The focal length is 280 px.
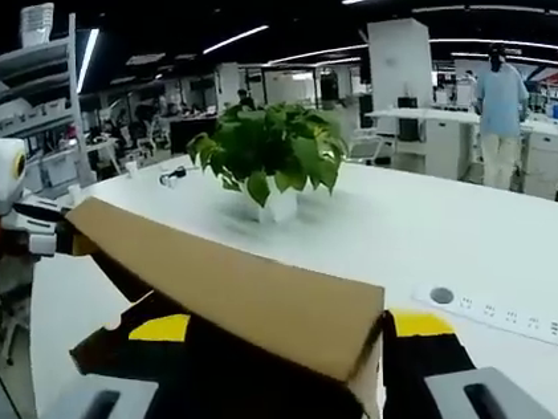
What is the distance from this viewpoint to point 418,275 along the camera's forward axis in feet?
1.432

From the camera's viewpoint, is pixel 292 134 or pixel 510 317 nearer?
pixel 510 317

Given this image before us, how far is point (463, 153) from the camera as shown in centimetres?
255.9

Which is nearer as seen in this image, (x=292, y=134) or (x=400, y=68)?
(x=292, y=134)

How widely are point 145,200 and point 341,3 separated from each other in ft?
15.083

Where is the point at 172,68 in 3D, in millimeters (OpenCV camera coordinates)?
(-2423, -3135, 5396)

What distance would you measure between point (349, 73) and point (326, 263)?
18.873ft

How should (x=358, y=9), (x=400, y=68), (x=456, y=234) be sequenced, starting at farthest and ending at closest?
(x=400, y=68) → (x=358, y=9) → (x=456, y=234)

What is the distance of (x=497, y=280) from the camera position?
0.367 meters

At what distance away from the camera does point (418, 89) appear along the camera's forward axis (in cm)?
444.4

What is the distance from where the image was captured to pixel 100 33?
10.665ft

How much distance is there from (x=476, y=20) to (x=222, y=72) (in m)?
5.338

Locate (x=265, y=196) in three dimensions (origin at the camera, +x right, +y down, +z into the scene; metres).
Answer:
(-0.027, -0.025, 0.562)

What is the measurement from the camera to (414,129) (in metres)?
3.902

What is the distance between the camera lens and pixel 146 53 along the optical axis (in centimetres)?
483.5

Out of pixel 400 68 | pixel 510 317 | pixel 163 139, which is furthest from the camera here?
pixel 163 139

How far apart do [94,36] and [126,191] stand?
4.193m

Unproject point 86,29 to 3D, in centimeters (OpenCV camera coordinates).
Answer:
(-302.2, -269.4, 287.0)

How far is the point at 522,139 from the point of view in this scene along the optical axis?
1863 mm

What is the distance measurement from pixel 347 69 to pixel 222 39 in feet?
9.027

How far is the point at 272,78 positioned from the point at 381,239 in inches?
218.89

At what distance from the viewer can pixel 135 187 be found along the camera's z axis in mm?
1158
